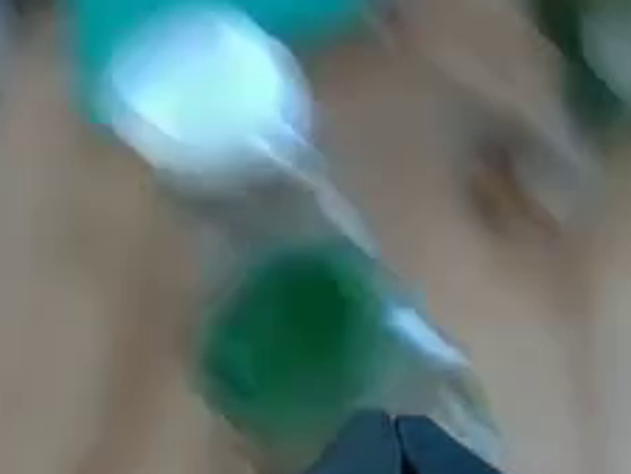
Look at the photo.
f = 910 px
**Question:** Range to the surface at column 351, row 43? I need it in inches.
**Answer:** About 14.5 inches

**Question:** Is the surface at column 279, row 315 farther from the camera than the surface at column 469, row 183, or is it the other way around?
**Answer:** The surface at column 469, row 183

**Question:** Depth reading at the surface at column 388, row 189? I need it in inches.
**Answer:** About 12.7 inches

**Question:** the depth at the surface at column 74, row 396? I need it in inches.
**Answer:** About 12.4 inches

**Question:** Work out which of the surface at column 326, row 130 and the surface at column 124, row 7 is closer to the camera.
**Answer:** The surface at column 326, row 130

